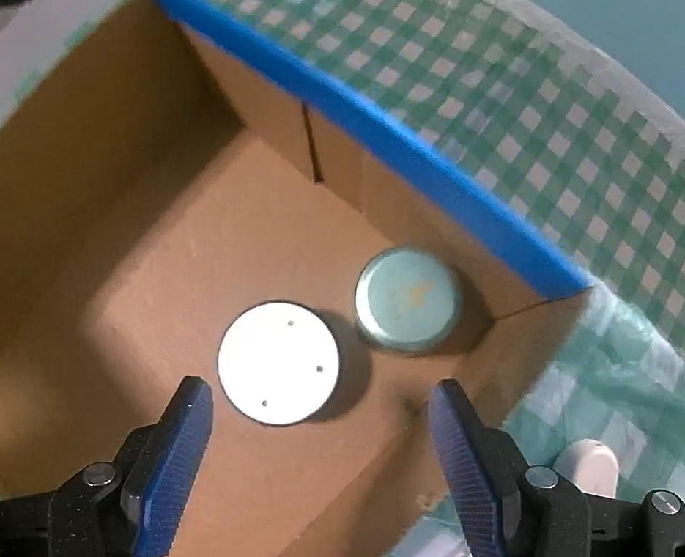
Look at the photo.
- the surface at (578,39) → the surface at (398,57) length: 12 in
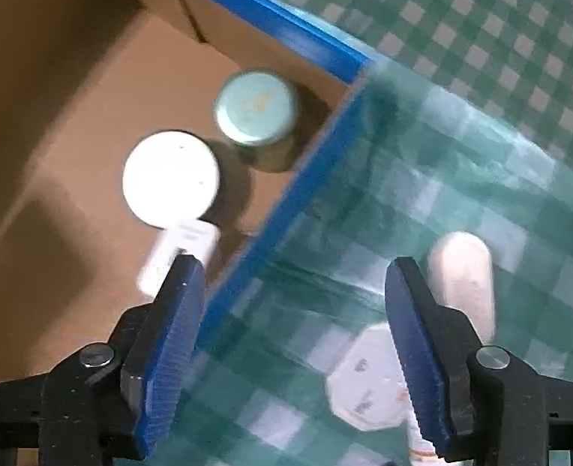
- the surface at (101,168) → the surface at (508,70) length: 24 in
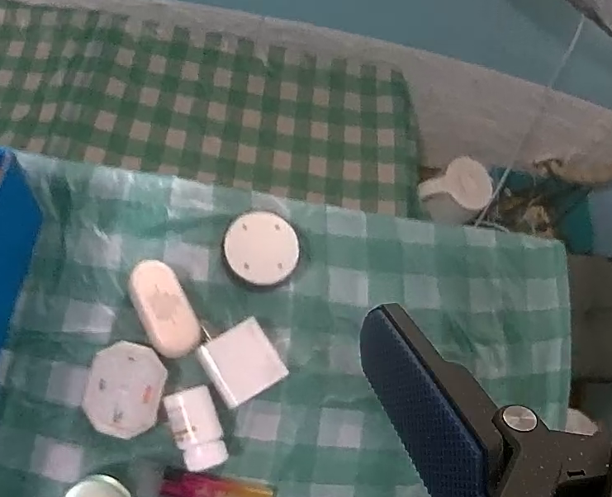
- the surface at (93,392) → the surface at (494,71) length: 37 in
